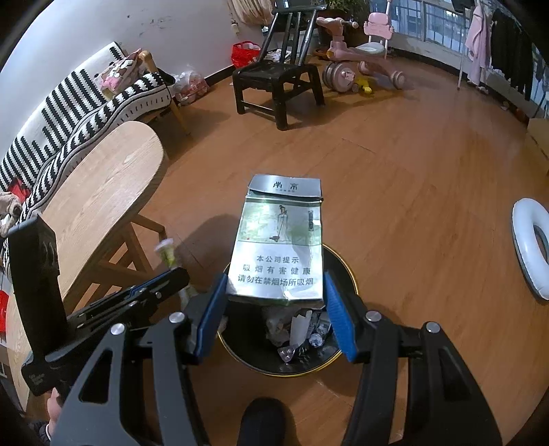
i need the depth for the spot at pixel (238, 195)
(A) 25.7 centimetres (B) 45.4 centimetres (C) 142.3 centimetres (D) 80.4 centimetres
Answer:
D
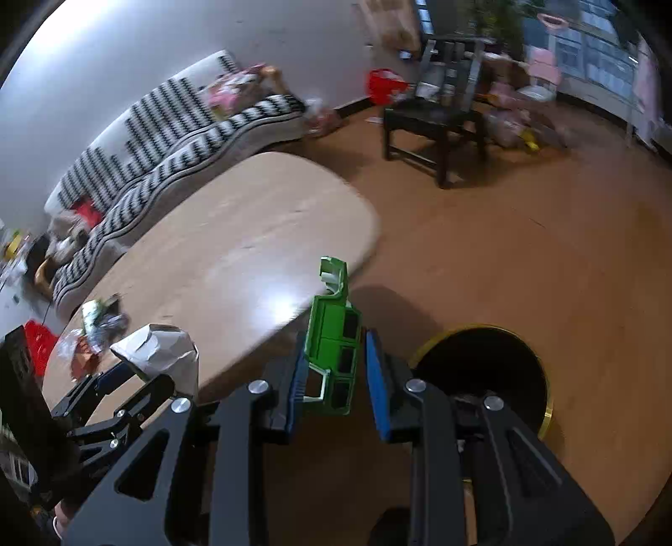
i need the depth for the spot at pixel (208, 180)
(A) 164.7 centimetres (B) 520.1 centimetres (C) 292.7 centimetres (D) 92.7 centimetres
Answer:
D
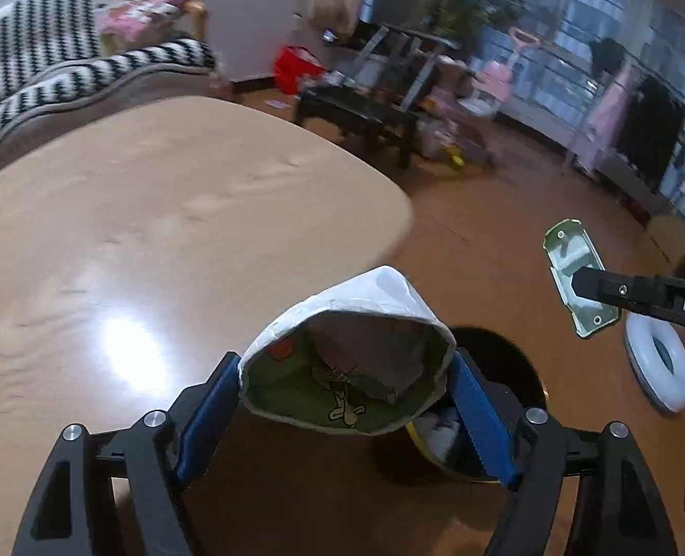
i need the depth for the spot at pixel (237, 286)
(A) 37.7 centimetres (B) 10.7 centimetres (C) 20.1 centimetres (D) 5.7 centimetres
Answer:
C
